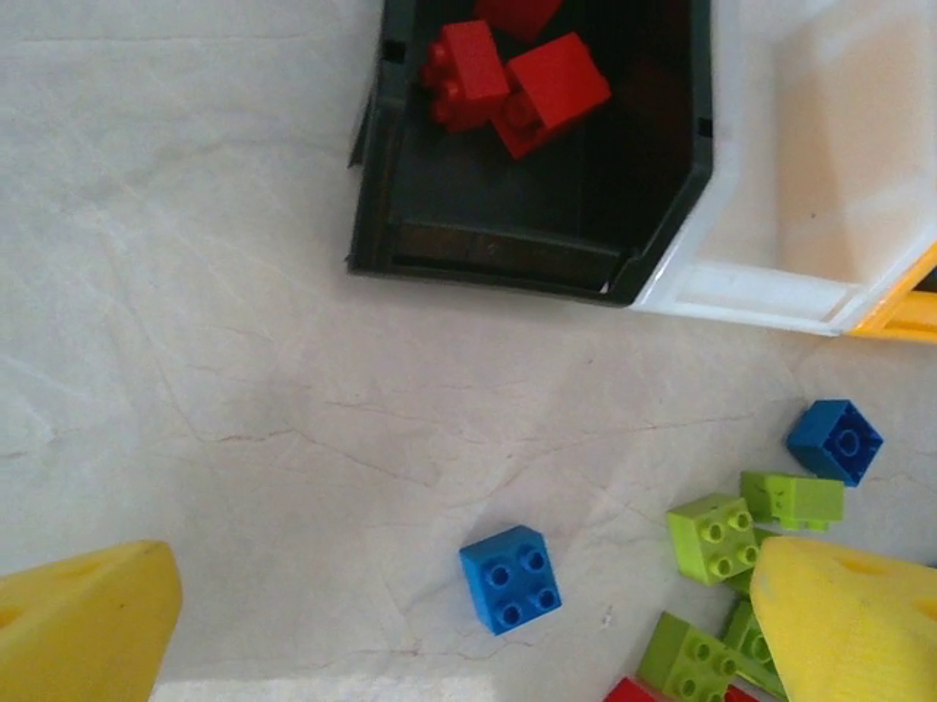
Suppose the blue brick at pixel (508,571) is dragged straight away from the blue lego at pixel (835,442). Which way does it move in the camera's view, right or left? Left.
If I'm looking into the lens and want the blue lego at pixel (835,442) moved next to the blue brick at pixel (508,571), do I move it to my left or right? Right.
With y measured upward from the image's bottom edge, is the y of the red lego at pixel (463,72) less than the y of the blue brick at pixel (508,571)? No.
